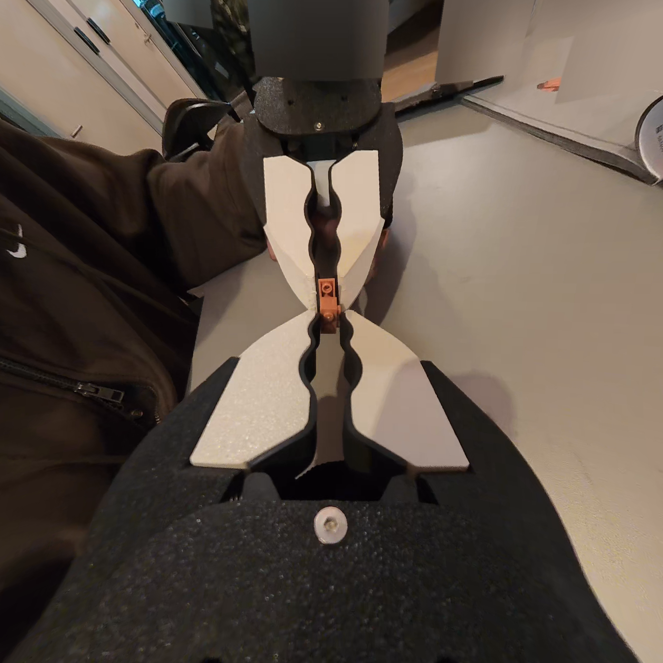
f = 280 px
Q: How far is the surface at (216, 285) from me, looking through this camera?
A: 13.6 in
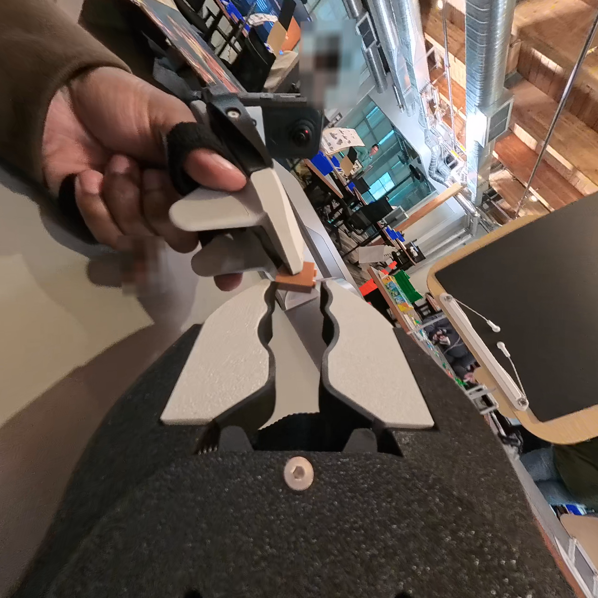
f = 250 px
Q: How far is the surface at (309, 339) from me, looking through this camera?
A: 13.0 in
